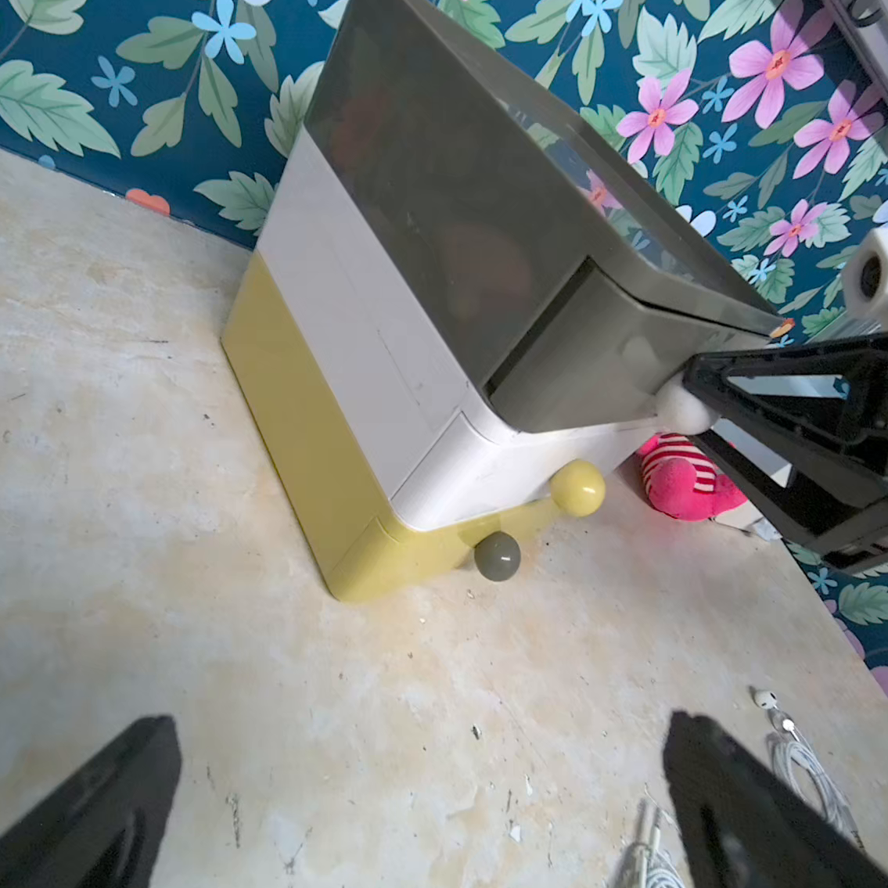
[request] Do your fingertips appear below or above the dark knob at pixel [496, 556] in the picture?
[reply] The fingertips appear below the dark knob at pixel [496, 556] in the picture.
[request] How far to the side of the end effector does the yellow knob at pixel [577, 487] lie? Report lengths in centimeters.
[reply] My estimate is 7.5 cm right.
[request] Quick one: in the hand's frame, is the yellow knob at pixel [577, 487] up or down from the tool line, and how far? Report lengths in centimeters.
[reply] Shift 5.3 cm down.
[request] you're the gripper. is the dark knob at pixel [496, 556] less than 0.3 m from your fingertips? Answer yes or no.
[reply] yes
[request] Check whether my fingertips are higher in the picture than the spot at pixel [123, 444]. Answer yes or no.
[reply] No.
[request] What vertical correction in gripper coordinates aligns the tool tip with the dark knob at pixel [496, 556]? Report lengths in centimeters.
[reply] Move the gripper 10.7 cm down.
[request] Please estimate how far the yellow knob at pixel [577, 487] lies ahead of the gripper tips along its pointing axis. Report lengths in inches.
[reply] About 6.7 in.
